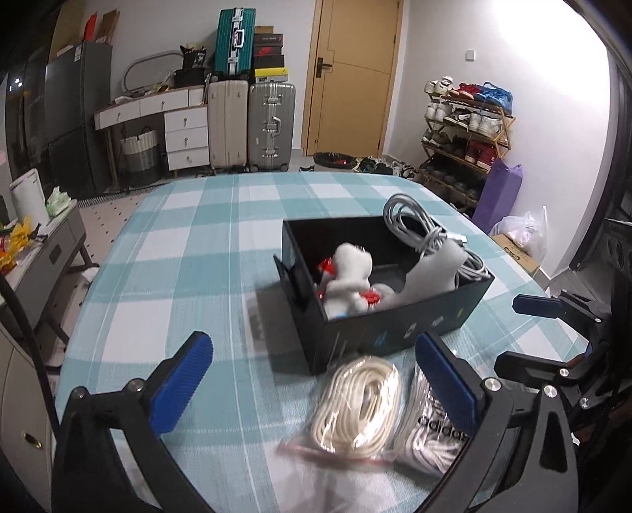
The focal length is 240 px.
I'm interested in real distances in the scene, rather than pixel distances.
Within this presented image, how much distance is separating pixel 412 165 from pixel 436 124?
591 millimetres

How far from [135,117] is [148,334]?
1957mm

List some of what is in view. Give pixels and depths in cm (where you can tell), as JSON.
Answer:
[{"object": "white plush toy", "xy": [352, 276], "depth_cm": 19.5}, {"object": "low grey side table", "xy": [51, 245]}, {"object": "shoe rack", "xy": [466, 130], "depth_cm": 114.5}, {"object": "coiled white cable", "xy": [419, 229]}, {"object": "black box", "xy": [395, 336], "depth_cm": 17.6}, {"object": "door", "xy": [352, 79], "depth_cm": 183.8}]

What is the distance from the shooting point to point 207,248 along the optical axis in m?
0.296

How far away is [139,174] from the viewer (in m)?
1.486

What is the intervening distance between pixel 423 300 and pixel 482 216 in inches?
57.09

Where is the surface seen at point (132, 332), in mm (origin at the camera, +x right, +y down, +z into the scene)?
(-176, 68, 180)

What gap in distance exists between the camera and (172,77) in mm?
1171

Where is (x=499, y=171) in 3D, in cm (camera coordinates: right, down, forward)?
(107.0, -52.7, 101.8)

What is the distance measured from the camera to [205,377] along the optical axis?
0.541 feet

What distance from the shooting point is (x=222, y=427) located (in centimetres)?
13.5

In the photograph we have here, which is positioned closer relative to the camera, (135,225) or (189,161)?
(135,225)

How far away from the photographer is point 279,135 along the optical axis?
5.519 feet

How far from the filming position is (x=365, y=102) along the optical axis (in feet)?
6.640

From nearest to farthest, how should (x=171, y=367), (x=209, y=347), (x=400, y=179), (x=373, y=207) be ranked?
(x=171, y=367), (x=209, y=347), (x=373, y=207), (x=400, y=179)

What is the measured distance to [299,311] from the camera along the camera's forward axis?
0.636 ft

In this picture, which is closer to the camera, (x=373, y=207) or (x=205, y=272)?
(x=205, y=272)

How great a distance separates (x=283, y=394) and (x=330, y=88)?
8.026ft
